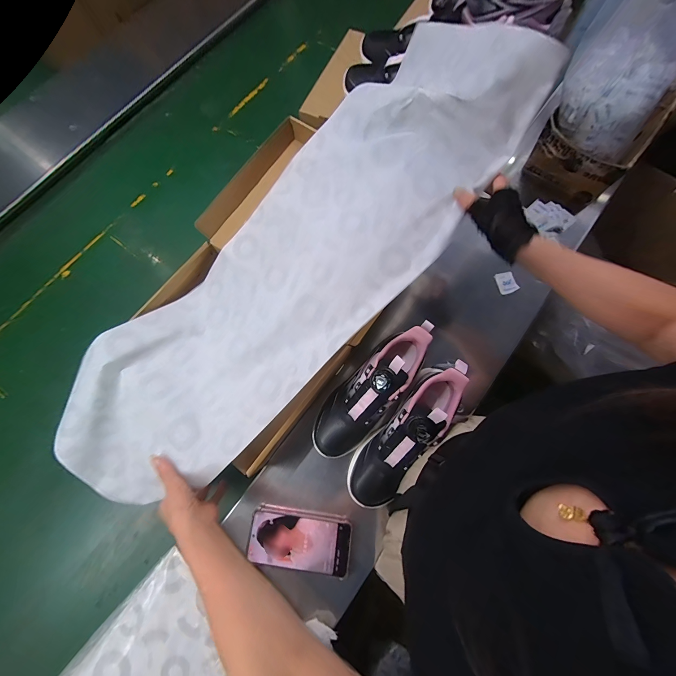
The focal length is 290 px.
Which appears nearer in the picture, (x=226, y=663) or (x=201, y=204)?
(x=226, y=663)

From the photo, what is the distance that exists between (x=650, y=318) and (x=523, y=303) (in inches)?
10.40

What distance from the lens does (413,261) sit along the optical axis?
42.4 cm

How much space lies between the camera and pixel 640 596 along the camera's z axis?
12.6 centimetres

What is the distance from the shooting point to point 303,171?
476mm

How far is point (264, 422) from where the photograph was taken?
1.322ft

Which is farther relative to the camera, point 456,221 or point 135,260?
point 135,260

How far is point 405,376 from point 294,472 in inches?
10.80

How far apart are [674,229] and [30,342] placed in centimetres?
158.5

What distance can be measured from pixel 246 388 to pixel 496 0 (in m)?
0.832

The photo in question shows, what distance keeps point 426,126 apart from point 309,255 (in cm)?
25.5

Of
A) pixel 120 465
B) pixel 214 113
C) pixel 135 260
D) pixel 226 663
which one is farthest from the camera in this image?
pixel 214 113

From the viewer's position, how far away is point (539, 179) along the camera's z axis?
0.616 meters

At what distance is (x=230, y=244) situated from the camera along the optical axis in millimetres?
507

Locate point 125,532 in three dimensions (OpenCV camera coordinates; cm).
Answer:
(-36.1, 33.1, 49.1)

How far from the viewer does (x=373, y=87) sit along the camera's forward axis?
0.462 metres

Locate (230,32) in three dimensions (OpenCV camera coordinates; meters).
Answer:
(-0.296, -0.843, 0.795)

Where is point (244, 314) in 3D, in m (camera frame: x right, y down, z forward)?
(-0.153, -0.039, 0.472)

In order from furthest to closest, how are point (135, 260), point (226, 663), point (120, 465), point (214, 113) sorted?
point (214, 113), point (135, 260), point (120, 465), point (226, 663)

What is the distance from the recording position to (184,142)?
70.5 cm

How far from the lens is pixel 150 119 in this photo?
726mm

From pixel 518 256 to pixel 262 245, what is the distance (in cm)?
38.6

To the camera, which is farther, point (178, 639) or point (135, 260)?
point (135, 260)
